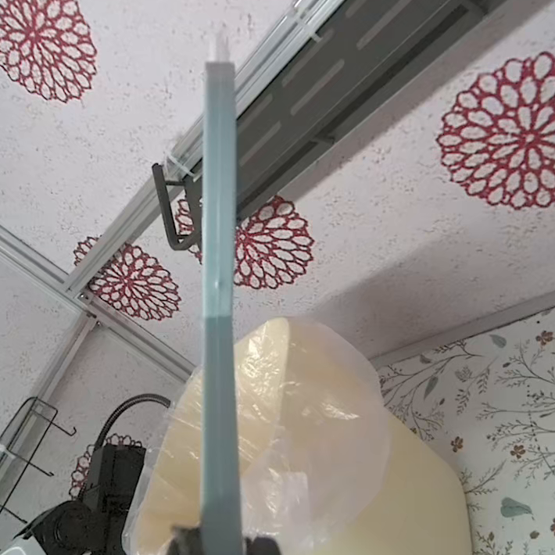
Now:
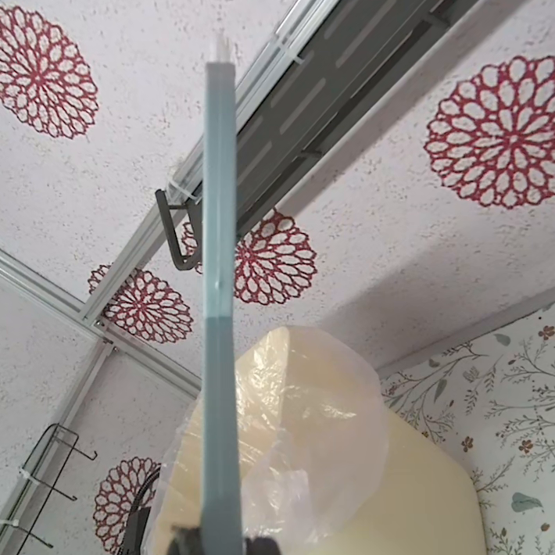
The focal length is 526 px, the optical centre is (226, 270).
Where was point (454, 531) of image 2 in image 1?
[444, 534]
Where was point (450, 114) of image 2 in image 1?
[468, 107]
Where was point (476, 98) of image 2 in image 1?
[496, 92]
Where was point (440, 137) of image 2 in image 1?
[454, 131]
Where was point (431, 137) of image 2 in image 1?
[445, 130]
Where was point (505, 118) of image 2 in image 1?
[523, 116]
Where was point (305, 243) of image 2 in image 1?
[303, 229]
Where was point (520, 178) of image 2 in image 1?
[531, 179]
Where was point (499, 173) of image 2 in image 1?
[511, 172]
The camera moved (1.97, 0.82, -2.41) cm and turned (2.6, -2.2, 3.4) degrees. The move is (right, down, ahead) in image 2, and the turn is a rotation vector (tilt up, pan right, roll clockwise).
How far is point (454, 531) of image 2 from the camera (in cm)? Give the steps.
Match in image 1: (444, 534)
Lens distortion: small, but non-square pixels can throw off triangulation
Depth by eye ≈ 48.2 cm
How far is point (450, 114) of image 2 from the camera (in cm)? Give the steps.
Match in image 1: (468, 107)
Lens distortion: small, but non-square pixels can throw off triangulation
Depth by eye ≈ 54.6 cm
